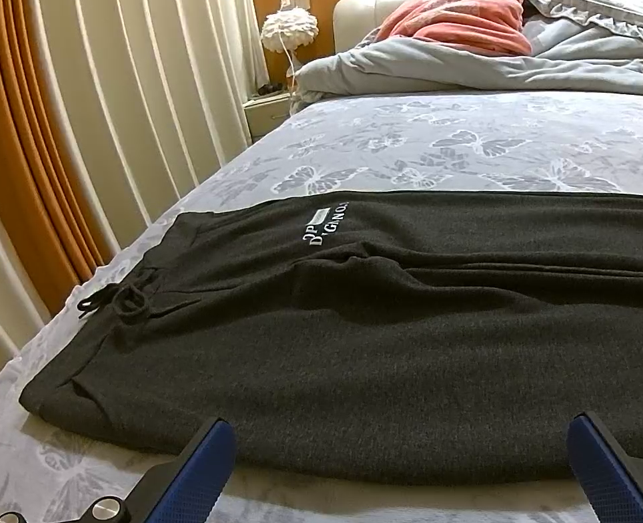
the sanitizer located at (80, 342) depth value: Not visible
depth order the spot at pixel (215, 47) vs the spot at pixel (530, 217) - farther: The spot at pixel (215, 47)
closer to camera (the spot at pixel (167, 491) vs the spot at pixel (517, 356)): The spot at pixel (167, 491)
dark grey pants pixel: (435, 336)
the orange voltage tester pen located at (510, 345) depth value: Not in the image
